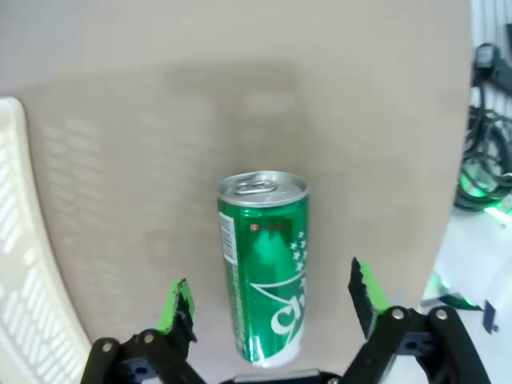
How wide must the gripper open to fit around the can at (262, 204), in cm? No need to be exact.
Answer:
around 5 cm
